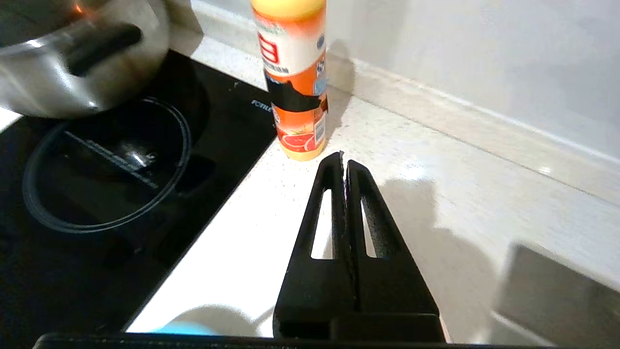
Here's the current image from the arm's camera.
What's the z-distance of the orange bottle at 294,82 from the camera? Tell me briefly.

25 cm, roughly.

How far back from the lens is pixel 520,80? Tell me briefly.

It's roughly 32 cm from the lens.

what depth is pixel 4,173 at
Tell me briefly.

Estimated at 36 cm.

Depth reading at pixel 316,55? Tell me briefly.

About 24 cm from the camera.

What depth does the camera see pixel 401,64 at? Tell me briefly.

That's 39 cm.

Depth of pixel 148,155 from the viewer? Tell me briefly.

It's roughly 37 cm from the lens.

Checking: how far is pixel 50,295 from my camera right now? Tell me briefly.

Roughly 29 cm from the viewpoint.

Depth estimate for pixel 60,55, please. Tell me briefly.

That's 30 cm.

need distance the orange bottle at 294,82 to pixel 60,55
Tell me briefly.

Around 24 cm, point to point.

